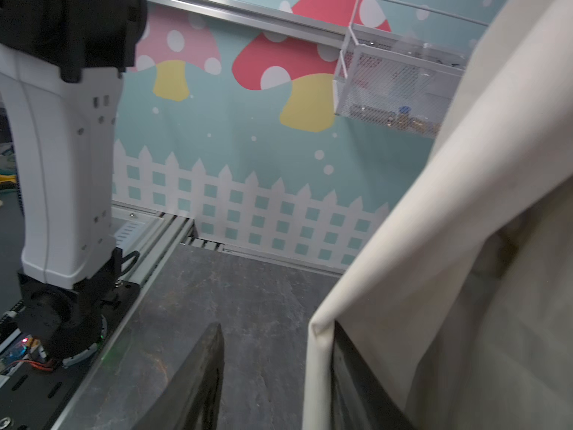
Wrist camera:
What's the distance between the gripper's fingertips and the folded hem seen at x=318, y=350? ~20 millimetres.
